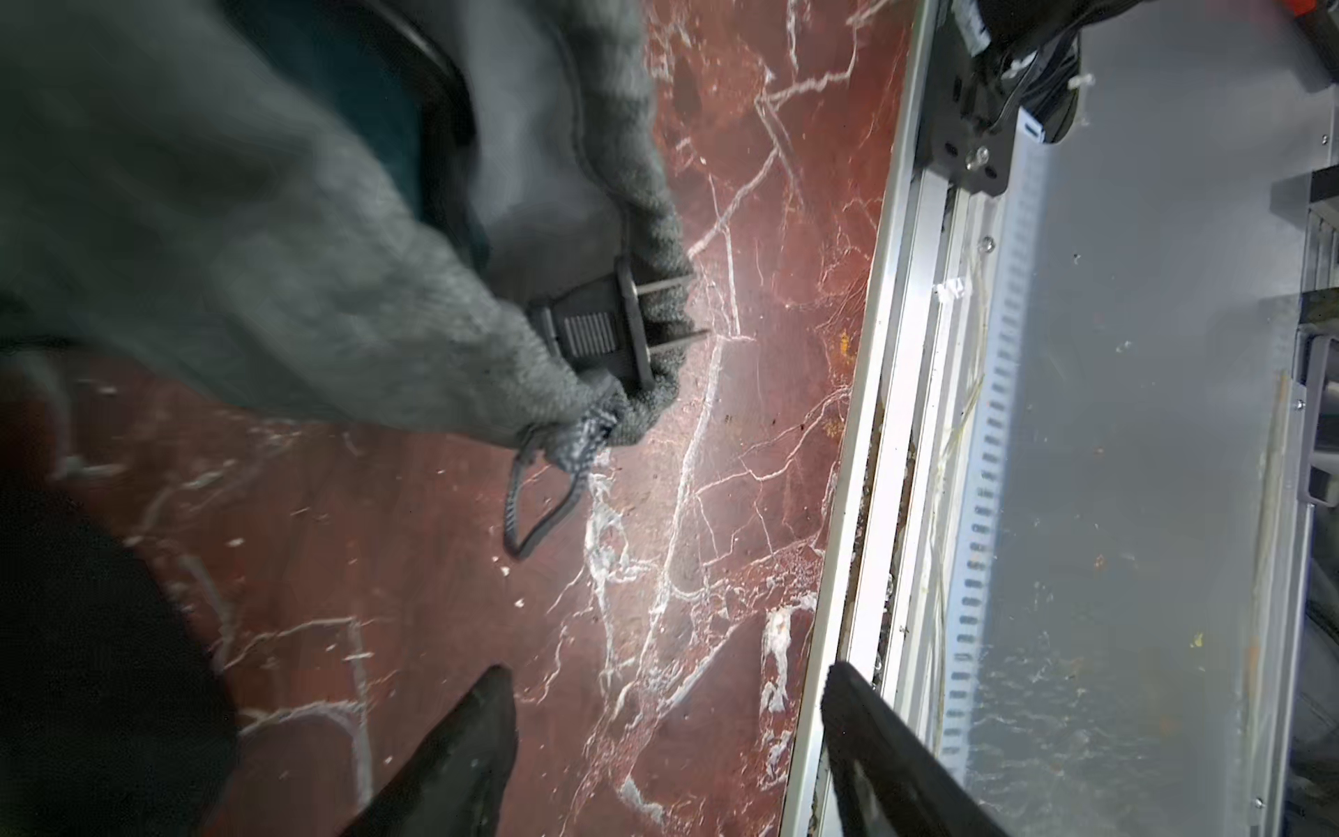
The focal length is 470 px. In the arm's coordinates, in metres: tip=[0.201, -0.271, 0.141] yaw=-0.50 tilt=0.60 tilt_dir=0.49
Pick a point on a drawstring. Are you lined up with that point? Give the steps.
Drawstring: at (540, 508)
Going straight down, the gripper lands at: (569, 542)
Error right in the picture ≈ -0.013 m
Error up in the picture ≈ 0.015 m
Picture right, in the arm's axes = (cos(yaw), sin(yaw)) = (cos(-0.50), sin(-0.50)) = (0.878, -0.479)
Picture up, in the arm's axes = (-sin(yaw), cos(yaw)) = (0.479, 0.878)
Move = error right × picture right + error up × picture up = -0.013 × (0.878, -0.479) + 0.015 × (0.479, 0.878) = (-0.004, 0.019) m
New position = tip + move = (0.201, -0.271) + (-0.004, 0.019) = (0.197, -0.252) m
Length of the move = √((-0.004)² + 0.019²) = 0.019 m
Lined up (within 0.02 m)? 0.019 < 0.02, so yes
